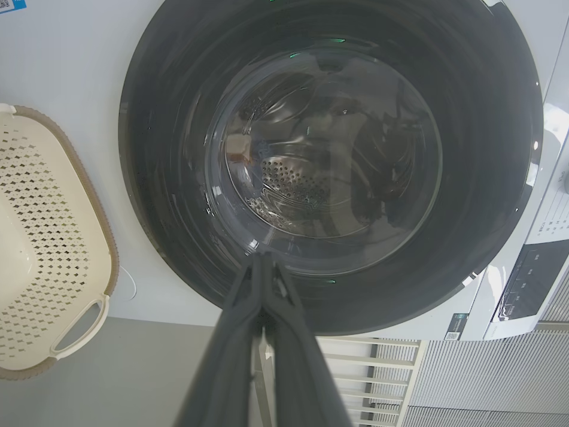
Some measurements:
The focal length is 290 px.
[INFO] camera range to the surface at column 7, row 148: 35 cm
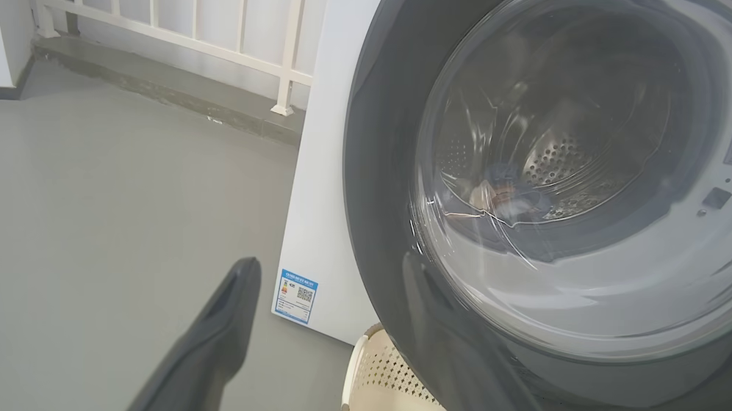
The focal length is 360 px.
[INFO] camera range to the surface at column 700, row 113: 38 cm
